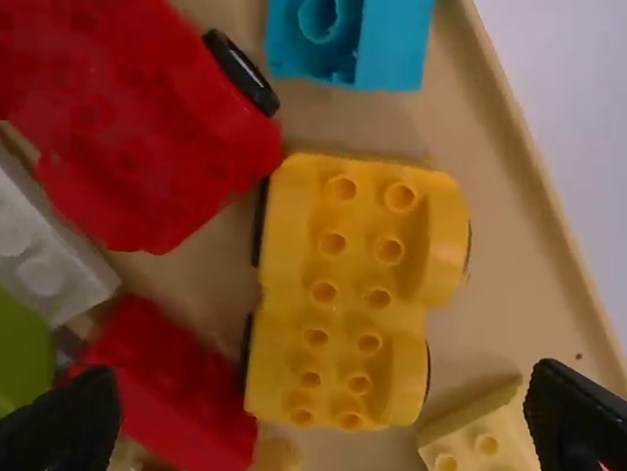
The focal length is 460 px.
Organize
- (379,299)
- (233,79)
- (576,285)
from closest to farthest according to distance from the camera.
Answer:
(233,79)
(379,299)
(576,285)

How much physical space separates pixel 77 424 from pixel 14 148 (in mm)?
95

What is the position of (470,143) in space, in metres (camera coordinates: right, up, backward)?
(0.050, 0.029, -0.143)

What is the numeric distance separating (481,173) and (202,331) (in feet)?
0.375

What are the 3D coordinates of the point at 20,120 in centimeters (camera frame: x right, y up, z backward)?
(-7.5, 3.0, -11.7)

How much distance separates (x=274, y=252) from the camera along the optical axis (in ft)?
0.419

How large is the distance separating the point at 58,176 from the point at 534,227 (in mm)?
147

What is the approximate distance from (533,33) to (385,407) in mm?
123

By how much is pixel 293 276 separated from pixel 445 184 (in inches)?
1.96

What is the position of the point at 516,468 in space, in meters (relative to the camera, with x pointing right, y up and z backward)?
(0.075, -0.085, -0.166)

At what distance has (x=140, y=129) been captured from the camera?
0.113 m

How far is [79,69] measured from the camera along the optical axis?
0.109 m

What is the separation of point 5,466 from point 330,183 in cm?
8.9

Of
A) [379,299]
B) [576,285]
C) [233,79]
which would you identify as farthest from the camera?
[576,285]

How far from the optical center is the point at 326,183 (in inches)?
4.87

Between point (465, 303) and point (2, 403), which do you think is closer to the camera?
point (2, 403)

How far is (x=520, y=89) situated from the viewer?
0.452 feet

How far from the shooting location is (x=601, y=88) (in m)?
0.138

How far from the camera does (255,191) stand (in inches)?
5.84

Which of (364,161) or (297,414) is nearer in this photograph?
(364,161)

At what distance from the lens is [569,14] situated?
12.9cm

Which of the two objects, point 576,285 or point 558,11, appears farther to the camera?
point 576,285

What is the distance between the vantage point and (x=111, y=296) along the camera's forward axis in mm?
163
